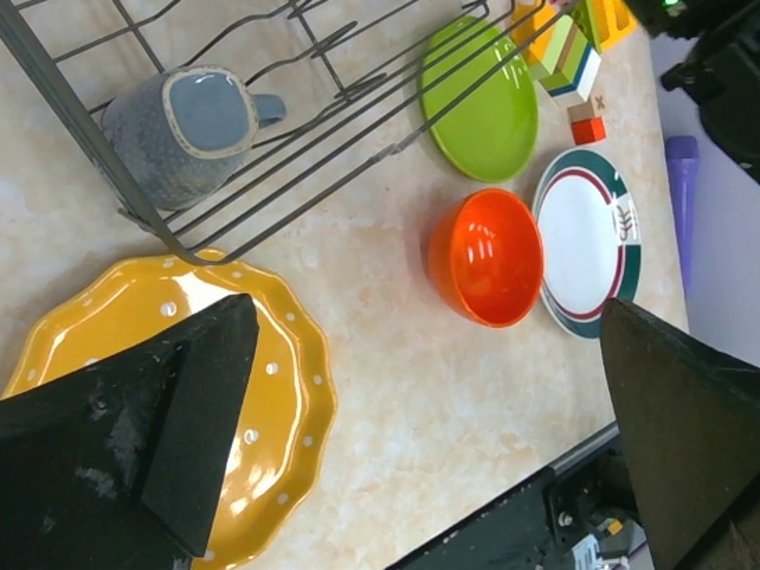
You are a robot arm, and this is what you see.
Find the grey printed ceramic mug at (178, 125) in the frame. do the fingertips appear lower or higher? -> In the frame, the fingertips appear lower than the grey printed ceramic mug at (178, 125).
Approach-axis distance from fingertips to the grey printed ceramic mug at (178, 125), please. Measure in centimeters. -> Approximately 12.6 centimeters.
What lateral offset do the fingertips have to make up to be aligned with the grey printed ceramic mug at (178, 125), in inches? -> 4.3 inches left, more or less.
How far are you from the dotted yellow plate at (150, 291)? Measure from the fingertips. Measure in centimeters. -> roughly 25.4 centimeters
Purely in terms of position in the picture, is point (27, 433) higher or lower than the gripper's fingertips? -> In the picture, point (27, 433) appears lower than the gripper's fingertips.
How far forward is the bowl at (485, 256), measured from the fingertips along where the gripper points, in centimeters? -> The bowl at (485, 256): 23.7 centimeters.
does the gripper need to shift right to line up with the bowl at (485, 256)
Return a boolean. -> True
